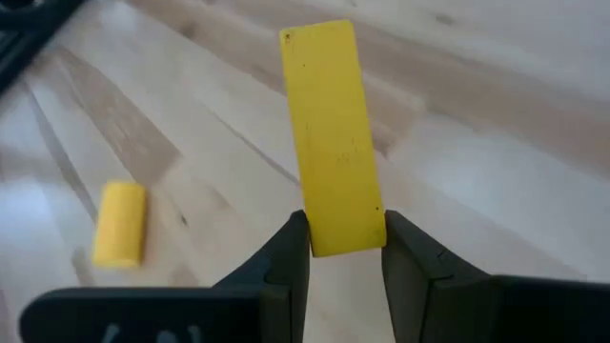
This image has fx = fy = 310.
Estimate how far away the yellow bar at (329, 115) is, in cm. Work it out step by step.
True span ≈ 7.7 cm
Edge pixels: (315, 24), (351, 252)
Span in the image = √((351 − 315)² + (252 − 24)²) = 231 px
Depth = focal length × true span ÷ span in the image = 310 × 7.7 ÷ 231 = 10.3 cm
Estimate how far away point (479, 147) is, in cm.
16.8
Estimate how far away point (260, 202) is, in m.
0.213
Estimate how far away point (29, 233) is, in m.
0.314
